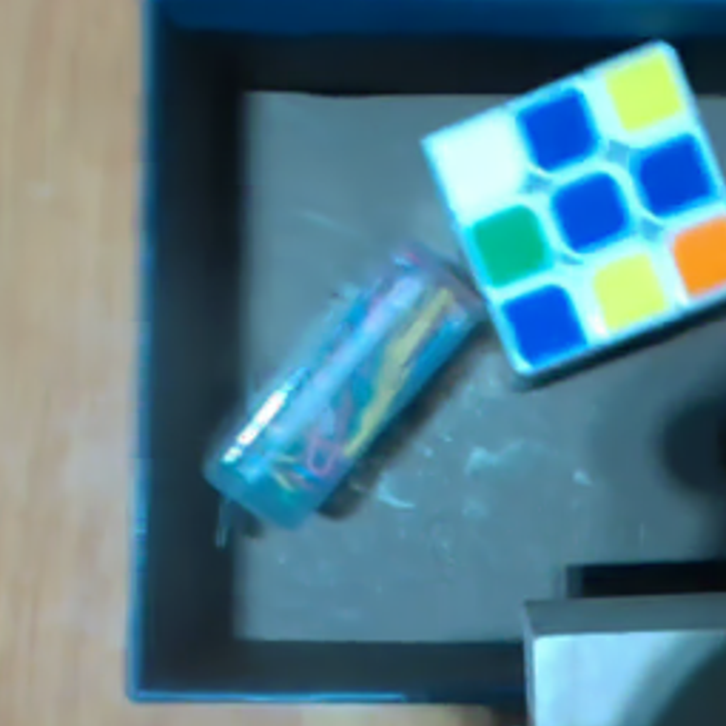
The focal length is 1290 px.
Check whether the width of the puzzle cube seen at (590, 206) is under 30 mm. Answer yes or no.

No.

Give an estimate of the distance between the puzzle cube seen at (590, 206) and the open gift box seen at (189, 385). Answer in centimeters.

The 3D distance between the puzzle cube seen at (590, 206) and the open gift box seen at (189, 385) comes to 9.8 cm.

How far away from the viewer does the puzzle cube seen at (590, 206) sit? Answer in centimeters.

The camera is separated from the puzzle cube seen at (590, 206) by 27.1 cm.

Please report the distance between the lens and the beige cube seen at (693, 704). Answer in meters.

From the lens, the beige cube seen at (693, 704) is about 0.173 m away.

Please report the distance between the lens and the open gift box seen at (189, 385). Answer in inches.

Measured from the camera, the open gift box seen at (189, 385) is 11.4 in away.

